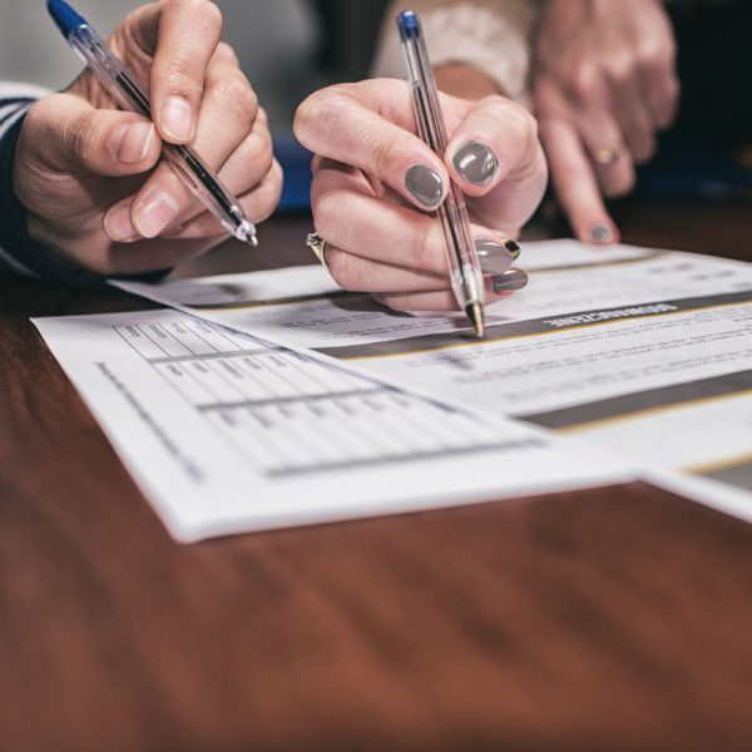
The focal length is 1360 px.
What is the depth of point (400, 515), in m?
0.40
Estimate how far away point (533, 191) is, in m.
0.64
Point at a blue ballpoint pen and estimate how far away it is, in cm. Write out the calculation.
Pixel: (455, 198)
Endpoints: (405, 13), (480, 336)
Size in the image = √((480 - 405)² + (336 - 13)²) = 332 px
Real size ≈ 13.5 cm
Depth = focal length · real size / size in the image = 1360 · 13.5 / 332 = 55.3 cm
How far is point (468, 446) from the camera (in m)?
0.43
